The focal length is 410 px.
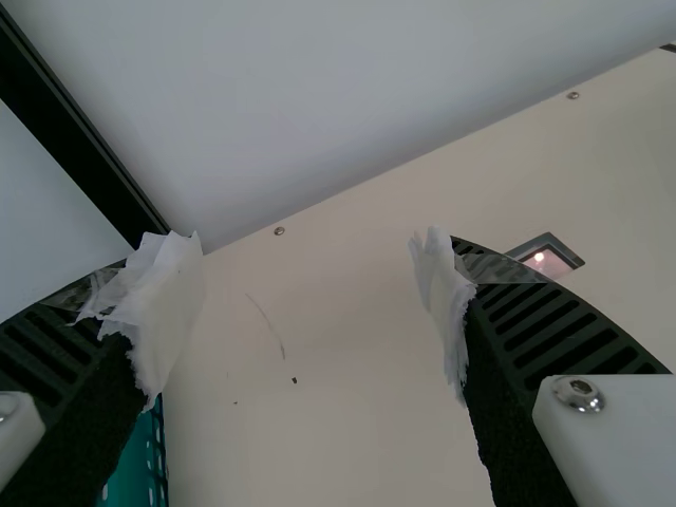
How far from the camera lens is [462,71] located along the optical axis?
0.56 meters

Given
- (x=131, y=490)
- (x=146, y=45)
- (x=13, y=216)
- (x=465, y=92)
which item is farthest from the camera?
(x=465, y=92)

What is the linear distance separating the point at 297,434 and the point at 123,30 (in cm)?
42.3

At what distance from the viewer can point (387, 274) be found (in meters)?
0.44

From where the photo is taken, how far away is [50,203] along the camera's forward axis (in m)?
0.49

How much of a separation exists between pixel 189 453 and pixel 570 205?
456 mm

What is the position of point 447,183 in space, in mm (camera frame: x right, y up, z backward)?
(137, 79, -516)

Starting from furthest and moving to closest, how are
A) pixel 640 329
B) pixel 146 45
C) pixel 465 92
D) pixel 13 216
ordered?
pixel 465 92, pixel 13 216, pixel 146 45, pixel 640 329

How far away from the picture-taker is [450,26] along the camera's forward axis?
0.52 meters

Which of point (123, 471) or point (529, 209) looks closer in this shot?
point (123, 471)

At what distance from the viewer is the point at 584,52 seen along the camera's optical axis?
24.00 inches

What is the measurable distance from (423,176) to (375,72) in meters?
0.15

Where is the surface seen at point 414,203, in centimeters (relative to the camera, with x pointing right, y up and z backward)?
(9.3, 5.3, -50.5)

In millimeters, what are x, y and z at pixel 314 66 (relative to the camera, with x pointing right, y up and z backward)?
(-29, 218, -496)

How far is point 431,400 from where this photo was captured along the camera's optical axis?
0.34m

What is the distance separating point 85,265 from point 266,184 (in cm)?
26.6

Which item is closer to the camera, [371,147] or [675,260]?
[675,260]

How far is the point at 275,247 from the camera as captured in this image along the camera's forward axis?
510mm

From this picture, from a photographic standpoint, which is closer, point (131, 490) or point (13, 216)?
point (131, 490)

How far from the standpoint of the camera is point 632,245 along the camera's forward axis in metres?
0.40

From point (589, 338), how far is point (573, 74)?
2.250ft

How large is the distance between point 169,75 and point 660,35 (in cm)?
72.6

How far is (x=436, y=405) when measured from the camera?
340 mm
